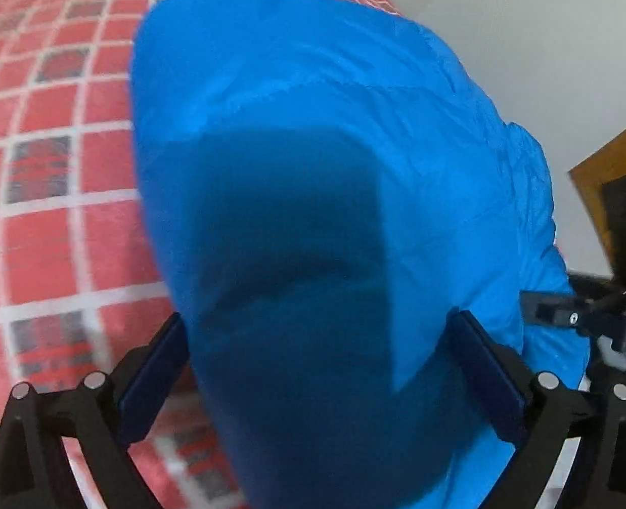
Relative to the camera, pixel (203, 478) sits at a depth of 0.103 meters.
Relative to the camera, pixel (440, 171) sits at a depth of 0.129 meters.
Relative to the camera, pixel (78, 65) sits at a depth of 0.145 meters.
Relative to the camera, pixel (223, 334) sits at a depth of 0.098 meters.
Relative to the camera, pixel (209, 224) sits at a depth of 0.104 meters.
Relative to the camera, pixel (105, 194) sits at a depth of 0.131 meters.
